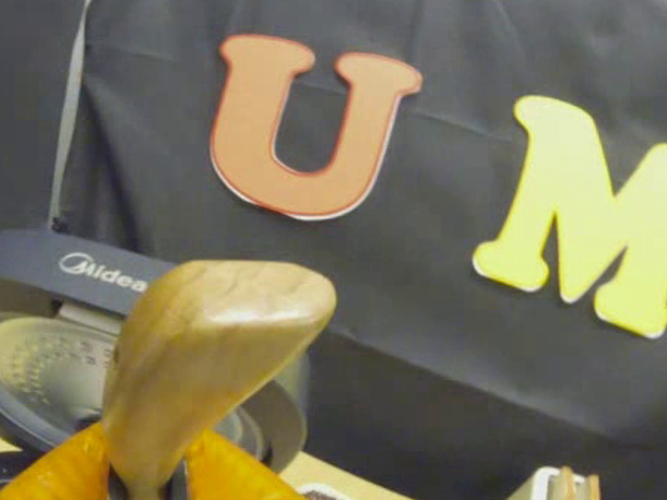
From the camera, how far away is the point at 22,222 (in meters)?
0.67

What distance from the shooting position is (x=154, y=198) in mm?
723

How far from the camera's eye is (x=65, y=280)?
0.15 metres

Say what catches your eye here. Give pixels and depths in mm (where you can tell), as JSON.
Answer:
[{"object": "wooden spoon", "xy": [200, 360], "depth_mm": 78}, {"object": "rice cooker", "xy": [59, 345]}]

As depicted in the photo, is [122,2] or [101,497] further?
[122,2]

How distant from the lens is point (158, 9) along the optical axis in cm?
65.5

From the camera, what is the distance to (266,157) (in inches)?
28.22

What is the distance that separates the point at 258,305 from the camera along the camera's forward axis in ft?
0.27

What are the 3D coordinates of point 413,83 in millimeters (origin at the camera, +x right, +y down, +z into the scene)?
(139, -271, 679)

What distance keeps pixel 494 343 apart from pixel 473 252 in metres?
0.16

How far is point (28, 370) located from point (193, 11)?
69.4 centimetres

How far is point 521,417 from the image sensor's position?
69.7cm

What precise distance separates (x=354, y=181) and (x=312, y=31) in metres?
0.27

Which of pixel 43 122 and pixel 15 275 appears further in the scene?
pixel 43 122

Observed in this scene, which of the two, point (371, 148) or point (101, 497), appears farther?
point (371, 148)

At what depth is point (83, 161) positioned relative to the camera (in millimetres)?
686

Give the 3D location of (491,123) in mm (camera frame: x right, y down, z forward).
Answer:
(255, -202, 675)

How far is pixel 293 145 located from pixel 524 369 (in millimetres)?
536
